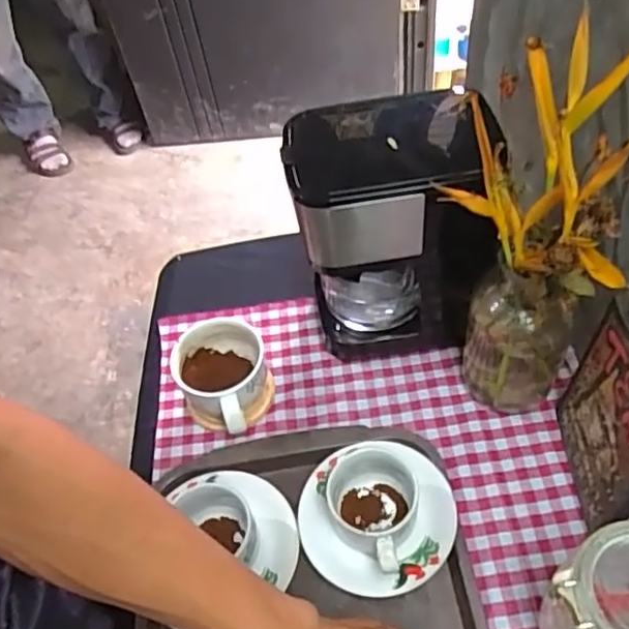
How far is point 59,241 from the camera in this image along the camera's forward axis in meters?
1.797

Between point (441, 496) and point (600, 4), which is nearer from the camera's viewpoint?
point (600, 4)

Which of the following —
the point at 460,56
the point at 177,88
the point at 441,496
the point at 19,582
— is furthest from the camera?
the point at 460,56

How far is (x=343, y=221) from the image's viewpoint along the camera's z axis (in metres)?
0.555

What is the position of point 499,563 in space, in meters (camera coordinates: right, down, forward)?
(0.170, 0.229, 0.576)

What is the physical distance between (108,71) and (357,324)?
138.7 centimetres

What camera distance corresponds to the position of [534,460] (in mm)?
634

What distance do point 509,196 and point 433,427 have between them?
0.893ft

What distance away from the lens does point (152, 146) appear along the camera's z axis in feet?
6.365

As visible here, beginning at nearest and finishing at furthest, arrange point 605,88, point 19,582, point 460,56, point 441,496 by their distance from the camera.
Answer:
point 19,582, point 605,88, point 441,496, point 460,56

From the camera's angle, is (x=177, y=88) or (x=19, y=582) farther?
(x=177, y=88)

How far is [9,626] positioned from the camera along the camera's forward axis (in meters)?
0.377

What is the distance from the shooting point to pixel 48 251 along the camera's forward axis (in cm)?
175.9

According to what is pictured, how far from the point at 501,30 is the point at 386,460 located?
0.570m

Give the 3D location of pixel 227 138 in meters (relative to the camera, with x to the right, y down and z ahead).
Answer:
(-0.257, -0.521, 1.906)

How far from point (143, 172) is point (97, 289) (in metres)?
0.426

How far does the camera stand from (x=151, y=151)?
6.316 ft

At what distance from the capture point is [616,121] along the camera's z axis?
54.9 cm

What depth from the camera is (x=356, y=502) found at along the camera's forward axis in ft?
1.992

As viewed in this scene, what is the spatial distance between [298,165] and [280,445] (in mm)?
283

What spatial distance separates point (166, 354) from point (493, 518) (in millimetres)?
409

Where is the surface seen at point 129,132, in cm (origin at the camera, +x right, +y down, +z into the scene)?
(-54.2, -53.5, 191.8)

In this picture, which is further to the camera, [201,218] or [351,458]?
[201,218]
